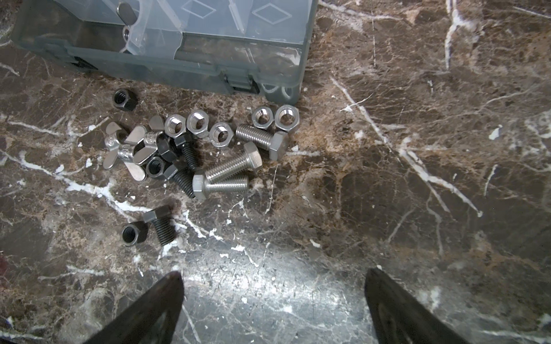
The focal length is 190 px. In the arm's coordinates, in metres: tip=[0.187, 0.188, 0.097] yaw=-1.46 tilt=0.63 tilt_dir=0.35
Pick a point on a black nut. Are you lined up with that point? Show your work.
Black nut: at (125, 99)
Spot straight below the gripper: (290, 242)
Error right in the image ≈ -0.177 m
Error up in the image ≈ 0.141 m
Image right, in the arm's axes = (cos(yaw), sin(yaw)) = (cos(-1.46), sin(-1.46)) = (0.111, -0.994)
Image up, in the arm's axes = (-sin(yaw), cos(yaw)) = (0.994, 0.111)
Move = error right × image right + error up × image up = -0.177 × (0.111, -0.994) + 0.141 × (0.994, 0.111) = (0.121, 0.192) m
Goal = tip + move = (0.187, 0.188) + (0.121, 0.192) = (0.308, 0.380) m
Distance to move = √(0.121² + 0.192²) = 0.227 m
Lined up (within 0.02 m)? 0.227 ≥ 0.02, so no
